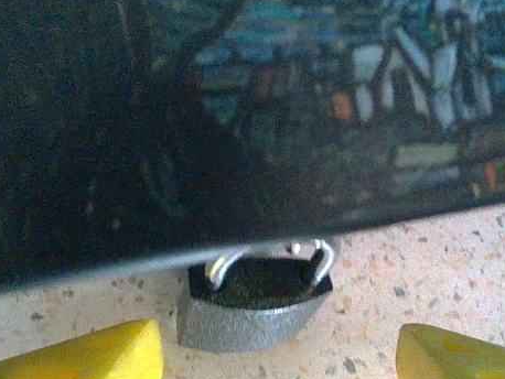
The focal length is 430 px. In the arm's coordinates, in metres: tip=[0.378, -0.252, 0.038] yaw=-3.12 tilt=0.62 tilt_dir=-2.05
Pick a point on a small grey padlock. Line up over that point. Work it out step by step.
Small grey padlock: at (254, 310)
Going straight down, the gripper lands at: (273, 342)
Error right in the image ≈ -0.007 m
Error up in the image ≈ 0.009 m
Image right, in the arm's axes = (cos(yaw), sin(yaw)) = (cos(-3.12), sin(-3.12)) = (-1.000, -0.022)
Image up, in the arm's axes = (-sin(yaw), cos(yaw)) = (0.022, -1.000)
Move = error right * image right + error up * image up = -0.007 * (-1.000, -0.022) + 0.009 * (0.022, -1.000) = (0.007, -0.009) m
Goal = tip + move = (0.378, -0.252) + (0.007, -0.009) = (0.385, -0.261) m
Distance to move = sqrt(0.007^2 + (-0.009)^2) = 0.011 m
Lined up to begin with (within 0.02 m)? 0.011 < 0.02, so yes
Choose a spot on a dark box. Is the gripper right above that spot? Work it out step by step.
Dark box: at (249, 90)
Going straight down, the gripper lands at: (273, 342)
Error right in the image ≈ -0.019 m
Error up in the image ≈ 0.040 m
Image right, in the arm's axes = (cos(yaw), sin(yaw)) = (cos(-3.12), sin(-3.12)) = (-1.000, -0.022)
Image up, in the arm's axes = (-sin(yaw), cos(yaw)) = (0.022, -1.000)
Move = error right * image right + error up * image up = -0.019 * (-1.000, -0.022) + 0.040 * (0.022, -1.000) = (0.020, -0.040) m
Goal = tip + move = (0.378, -0.252) + (0.020, -0.040) = (0.398, -0.292) m
Distance to move = sqrt(0.020^2 + (-0.040)^2) = 0.045 m
Lined up (within 0.02 m)? 0.045 >= 0.02, so no
